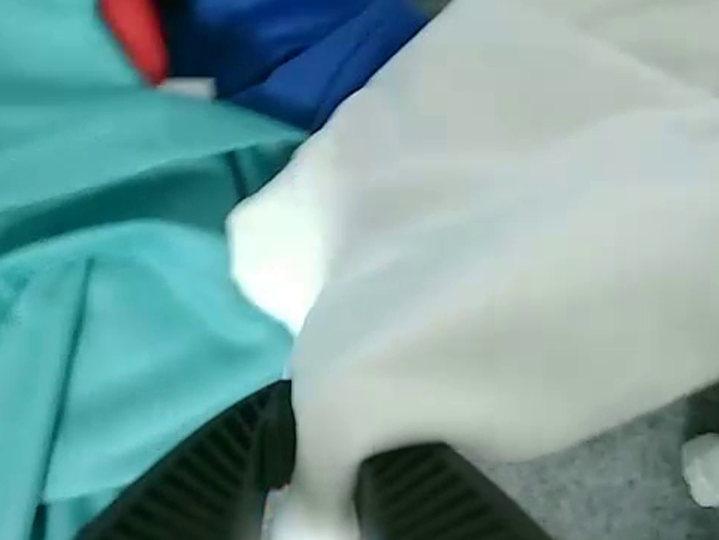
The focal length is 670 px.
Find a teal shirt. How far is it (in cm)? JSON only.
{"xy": [23, 298], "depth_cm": 16.9}
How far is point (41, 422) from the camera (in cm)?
17.3
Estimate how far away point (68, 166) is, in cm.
16.2
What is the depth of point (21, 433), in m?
0.171
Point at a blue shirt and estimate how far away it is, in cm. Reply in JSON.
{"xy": [292, 36], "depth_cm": 20.3}
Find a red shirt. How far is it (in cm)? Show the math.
Location: (136, 15)
Edge pixels: (109, 28), (161, 15)
Size in pixels = sqrt((161 - 109)**2 + (28 - 15)**2) = 54 px
Actual size ~ 1.4 cm
Distance from the camera = focal length * actual size / size in pixels = 670 * 1.4 / 54 = 17.4 cm
